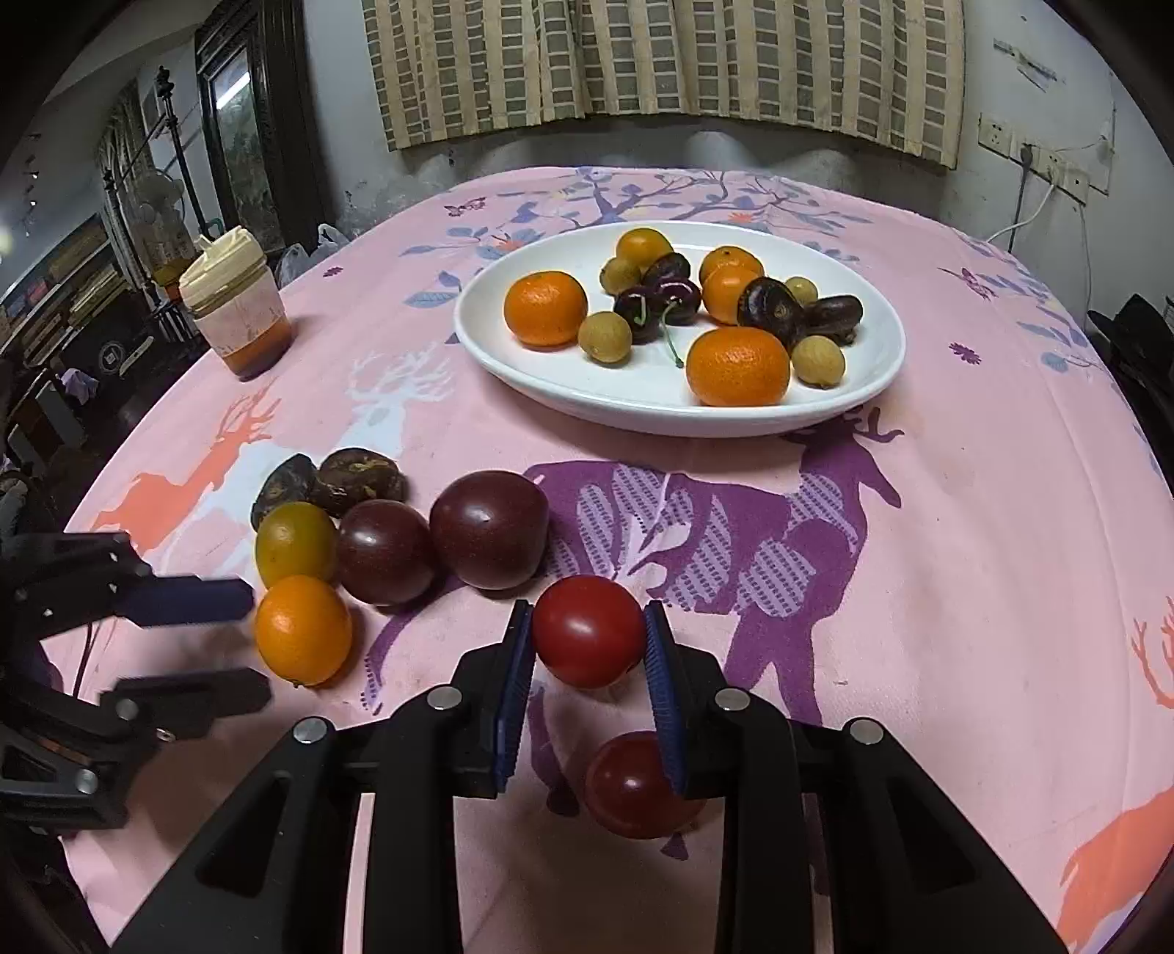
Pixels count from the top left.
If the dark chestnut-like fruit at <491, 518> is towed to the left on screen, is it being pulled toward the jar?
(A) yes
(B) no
A
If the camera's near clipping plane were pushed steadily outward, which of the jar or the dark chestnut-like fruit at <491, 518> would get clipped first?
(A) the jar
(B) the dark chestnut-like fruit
B
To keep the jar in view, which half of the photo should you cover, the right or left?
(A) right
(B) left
A
